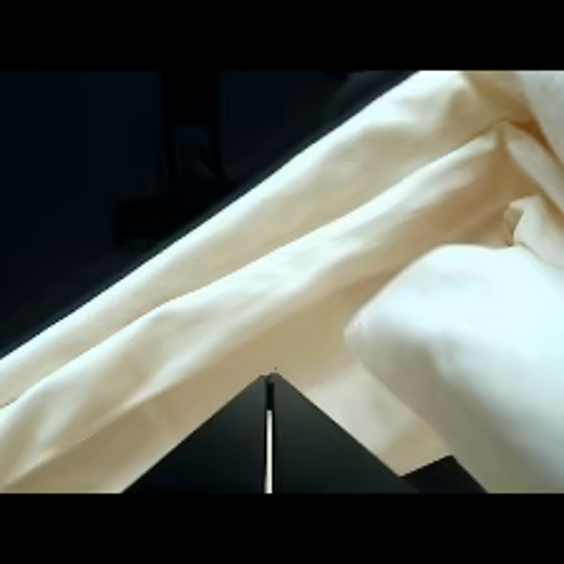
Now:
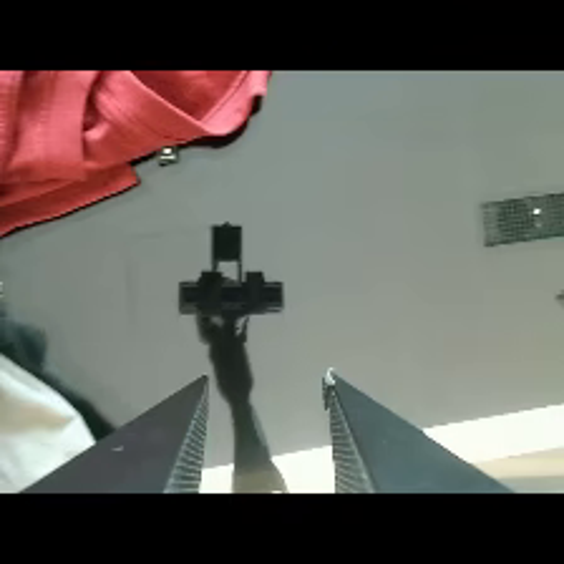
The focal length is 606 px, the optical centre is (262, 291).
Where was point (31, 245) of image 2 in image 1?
out of view
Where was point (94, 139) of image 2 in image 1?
out of view
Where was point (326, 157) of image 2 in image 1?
out of view
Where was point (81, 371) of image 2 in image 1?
out of view
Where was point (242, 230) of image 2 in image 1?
out of view
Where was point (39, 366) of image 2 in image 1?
out of view
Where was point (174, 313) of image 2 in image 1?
out of view
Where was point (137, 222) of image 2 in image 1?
out of view
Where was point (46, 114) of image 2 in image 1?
out of view
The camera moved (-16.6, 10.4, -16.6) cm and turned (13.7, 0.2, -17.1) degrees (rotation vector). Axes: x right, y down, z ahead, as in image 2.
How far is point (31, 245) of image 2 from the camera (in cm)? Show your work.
Same point in image 1: out of view, so can't triangulate
Depth by eye: about 43.8 cm
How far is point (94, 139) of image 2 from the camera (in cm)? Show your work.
Same point in image 1: out of view, so can't triangulate
Depth by eye: about 41.2 cm
